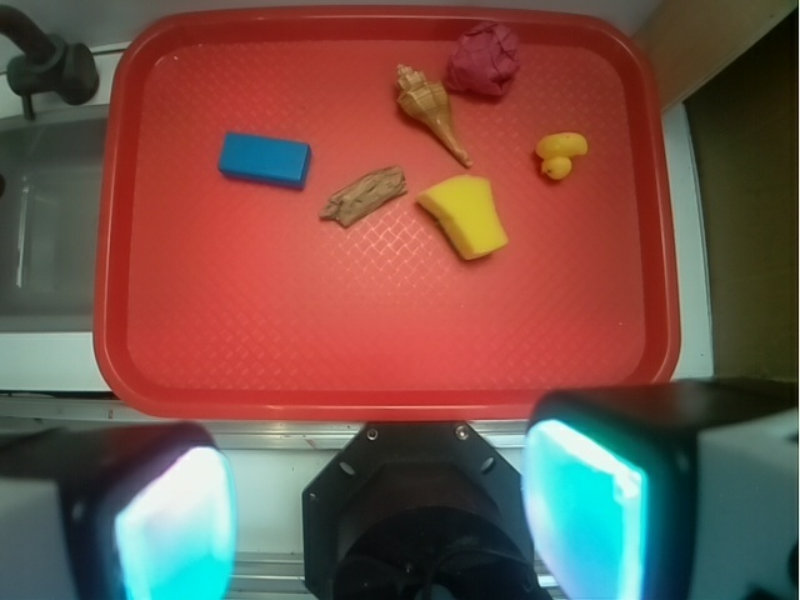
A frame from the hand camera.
Question: Please report the distance between the lens and the spiral seashell. No need to be exact.
Answer: about 28 cm

Question: Estimate the true distance between the sink at [38, 249] and the yellow sponge at [463, 216]. No need to be exact.
Answer: about 32 cm

Question: What is the length of the blue block at its widest or tallest, whichever is longer? No need to be exact.
Answer: about 6 cm

Question: What would you say the width of the blue block is? No need to be exact.
Answer: about 3 cm

